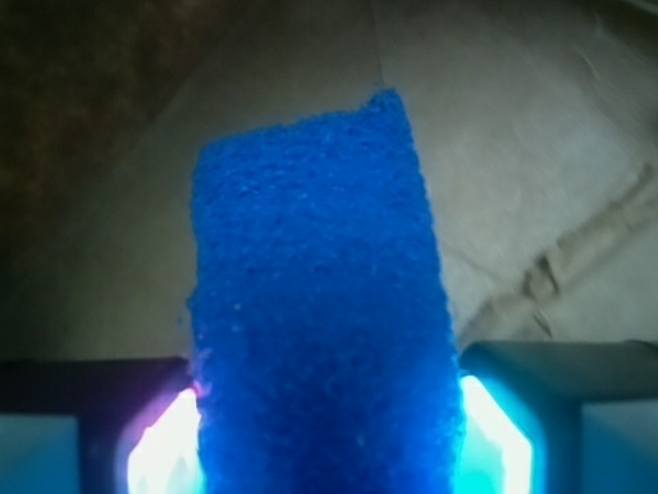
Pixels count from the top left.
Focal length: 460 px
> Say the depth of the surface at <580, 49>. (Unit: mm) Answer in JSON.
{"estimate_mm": 92}
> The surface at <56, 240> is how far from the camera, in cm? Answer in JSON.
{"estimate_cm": 9.9}
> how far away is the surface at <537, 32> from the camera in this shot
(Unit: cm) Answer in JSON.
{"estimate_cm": 9.3}
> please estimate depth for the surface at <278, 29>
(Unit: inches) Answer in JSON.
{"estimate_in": 3.9}
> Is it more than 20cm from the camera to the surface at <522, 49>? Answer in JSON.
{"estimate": false}
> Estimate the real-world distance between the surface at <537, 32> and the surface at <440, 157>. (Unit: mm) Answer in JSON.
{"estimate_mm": 34}
